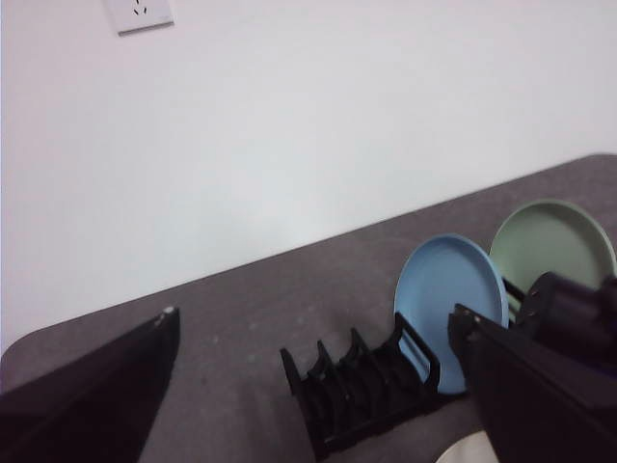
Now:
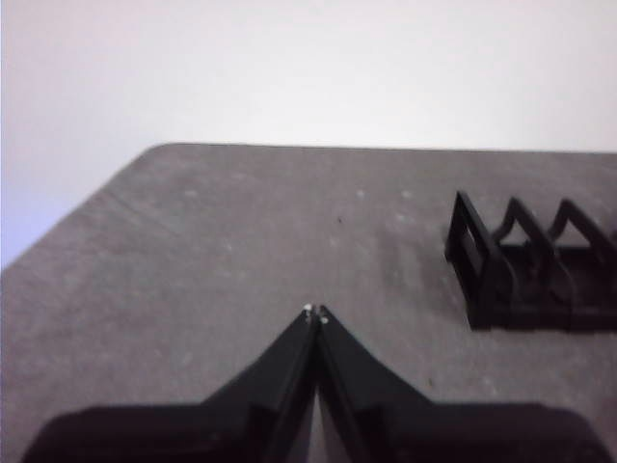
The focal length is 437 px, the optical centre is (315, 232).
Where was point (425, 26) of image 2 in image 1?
[224, 176]
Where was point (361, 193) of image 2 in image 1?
[216, 339]
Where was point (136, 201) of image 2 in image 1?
hidden
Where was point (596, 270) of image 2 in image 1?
[387, 370]
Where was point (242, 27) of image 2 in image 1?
[61, 222]
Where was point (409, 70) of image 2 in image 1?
[224, 210]
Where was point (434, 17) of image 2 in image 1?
[228, 169]
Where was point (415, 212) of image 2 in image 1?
[262, 346]
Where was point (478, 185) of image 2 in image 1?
[305, 293]
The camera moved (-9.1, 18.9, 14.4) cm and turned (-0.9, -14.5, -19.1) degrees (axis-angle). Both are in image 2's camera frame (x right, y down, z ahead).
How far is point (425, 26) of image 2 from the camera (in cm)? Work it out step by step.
Match in image 1: (224, 176)
Lens distortion: small
With the camera's turn undone = (224, 176) rotated by (0.9, 14.5, 19.1) degrees = (358, 162)
Shift in y = 162 − 26 = 136 px
Pixels from centre = 162 − 232 = -70 px
Depth = (focal length × move down − pixels from centre × move ahead) ÷ shift = (437 × 18.9 − (-70) × 14.4) ÷ 136 = (8259.3 − (-1008)) ÷ 136 = 9267.3 ÷ 136 = 68.1 cm
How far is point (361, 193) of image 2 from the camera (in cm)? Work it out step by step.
Match in image 1: (216, 339)
Lens distortion: small
With the camera's turn undone = (216, 339) rotated by (0.9, 14.5, 19.1) degrees = (299, 309)
Shift in y = 309 − 193 = 116 px
Pixels from centre = 309 − 232 = 77 px
Depth = (focal length × move down − pixels from centre × move ahead) ÷ shift = (437 × 18.9 − 77 × 14.4) ÷ 116 = (8259.3 − 1108.8) ÷ 116 = 7150.5 ÷ 116 = 61.6 cm
